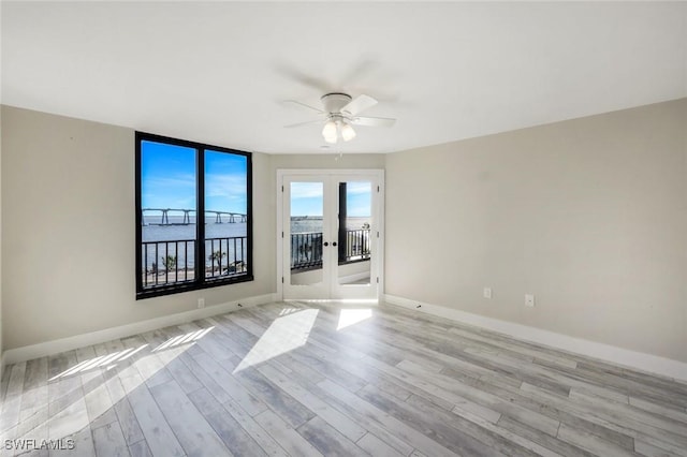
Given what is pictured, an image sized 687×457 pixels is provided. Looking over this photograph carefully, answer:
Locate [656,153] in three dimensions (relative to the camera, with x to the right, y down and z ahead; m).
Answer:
(2.88, -0.69, 2.77)

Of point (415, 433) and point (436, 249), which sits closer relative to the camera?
point (415, 433)

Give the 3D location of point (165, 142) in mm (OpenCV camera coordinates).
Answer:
(-2304, -1121, 3900)

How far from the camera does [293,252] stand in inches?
202

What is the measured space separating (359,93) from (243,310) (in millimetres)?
3568

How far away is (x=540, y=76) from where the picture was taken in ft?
7.35

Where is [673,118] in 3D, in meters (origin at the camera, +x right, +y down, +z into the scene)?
(2.94, -0.98, 2.68)

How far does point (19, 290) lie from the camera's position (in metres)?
2.93

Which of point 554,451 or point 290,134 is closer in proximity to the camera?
point 554,451

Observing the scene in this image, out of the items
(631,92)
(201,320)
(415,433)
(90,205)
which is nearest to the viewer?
(415,433)

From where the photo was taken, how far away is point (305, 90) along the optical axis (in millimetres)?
2484

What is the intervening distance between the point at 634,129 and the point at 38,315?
6134 mm

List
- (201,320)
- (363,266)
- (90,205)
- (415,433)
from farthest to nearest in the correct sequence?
(363,266)
(201,320)
(90,205)
(415,433)

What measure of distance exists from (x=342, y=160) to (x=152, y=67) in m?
3.13

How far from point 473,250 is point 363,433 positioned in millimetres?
2794

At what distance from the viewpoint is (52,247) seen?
309cm

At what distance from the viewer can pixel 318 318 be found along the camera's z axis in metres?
4.23

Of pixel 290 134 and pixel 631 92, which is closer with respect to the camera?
pixel 631 92

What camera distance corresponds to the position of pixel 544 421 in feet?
6.93

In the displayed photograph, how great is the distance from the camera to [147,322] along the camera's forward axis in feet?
12.3

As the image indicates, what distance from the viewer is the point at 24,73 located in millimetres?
2195

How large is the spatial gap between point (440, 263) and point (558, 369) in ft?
5.99

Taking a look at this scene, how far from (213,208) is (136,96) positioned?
2072 mm
